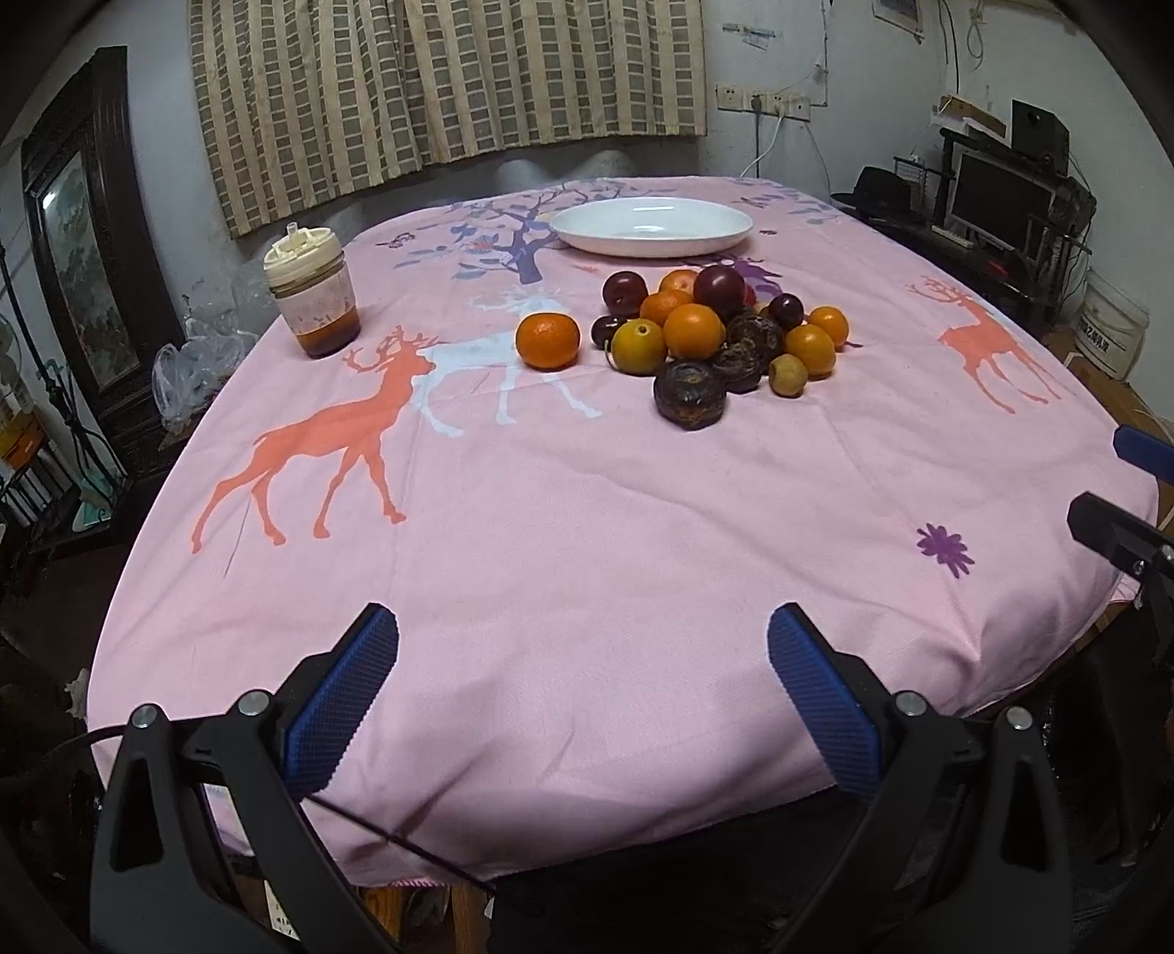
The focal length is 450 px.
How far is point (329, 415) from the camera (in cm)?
30.5
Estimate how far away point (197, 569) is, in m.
0.207
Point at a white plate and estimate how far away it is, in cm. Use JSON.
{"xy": [654, 227], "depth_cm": 54.2}
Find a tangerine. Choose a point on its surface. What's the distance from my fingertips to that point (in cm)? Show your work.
Where the fingertips would meet: at (580, 601), depth ~ 13.1 cm
Tangerine: at (544, 339), depth ~ 29.5 cm
Ahead = object depth - fingertip depth = 29.5 - 13.1 = 16.4 cm
Right of the fingertips ~ -2.5 cm
Down from the fingertips ~ -13.2 cm
Straight-line distance = sqrt(ahead**2 + right**2 + down**2) = sqrt(16.4**2 + (-2.5)**2 + (-13.2)**2) = 21.2 cm
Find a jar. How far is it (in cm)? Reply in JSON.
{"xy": [307, 276], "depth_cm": 32.5}
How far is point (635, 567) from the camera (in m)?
0.189
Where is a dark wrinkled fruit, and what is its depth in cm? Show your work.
Location: (687, 389)
Edge pixels: (654, 395), (726, 395)
Apparent span = 726 - 654 = 72 px
Actual span ~ 4.2 cm
Distance = focal length * actual span / apparent span = 450 * 4.2 / 72 = 26.2 cm
